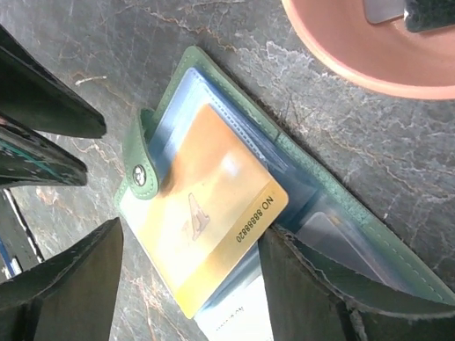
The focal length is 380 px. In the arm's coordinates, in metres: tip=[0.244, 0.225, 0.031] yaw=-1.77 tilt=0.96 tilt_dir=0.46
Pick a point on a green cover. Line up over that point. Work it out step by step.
Green cover: pixel (428, 286)
Where the gripper would land: (211, 219)
Error right in the picture ≈ 0.078 m
Error up in the picture ≈ -0.010 m
Picture right, in the arm's axes = (cos(yaw), sin(yaw)) = (cos(-1.77), sin(-1.77)) = (-0.198, -0.980)
Picture up, in the arm's axes = (-sin(yaw), cos(yaw)) = (0.980, -0.198)
Move = error right × picture right + error up × picture up = 0.078 × (-0.198, -0.980) + (-0.010) × (0.980, -0.198) = (-0.025, -0.074) m
New position = tip + move = (0.244, 0.225) + (-0.025, -0.074) = (0.219, 0.151) m
Length of the move = √((-0.025)² + (-0.074)²) = 0.078 m
Lined up before the move (within 0.02 m)? 0.078 ≥ 0.02, so no
